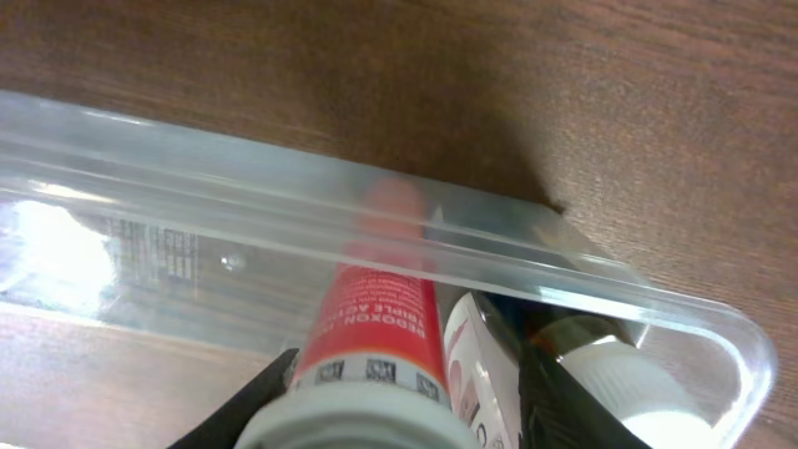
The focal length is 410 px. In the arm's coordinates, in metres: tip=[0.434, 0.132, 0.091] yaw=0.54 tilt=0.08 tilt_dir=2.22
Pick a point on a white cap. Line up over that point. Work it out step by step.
White cap: pixel (641, 394)
Where the gripper would land: (398, 226)
Gap right in the image: about 0.049 m
Gap up in the image: about 0.007 m (measured in the arm's xy plane; from this camera angle, the point appears below the landing spot)
Image right, in the arm's axes = (cos(yaw), sin(yaw)) = (cos(0.54), sin(0.54)) = (0.858, 0.514)
Image up, in the arm's axes = (-sin(yaw), cos(yaw)) = (-0.514, 0.858)
Move = gap right * image right + gap up * image up = 0.049 * (0.858, 0.514) + 0.007 * (-0.514, 0.858) = (0.038, 0.031) m
New position = tip + move = (0.434, 0.132) + (0.038, 0.031) = (0.472, 0.163) m
Distance to move = sqrt(0.038^2 + 0.031^2) = 0.049 m
Already lined up (within 0.02 m)? 0.049 >= 0.02, so no
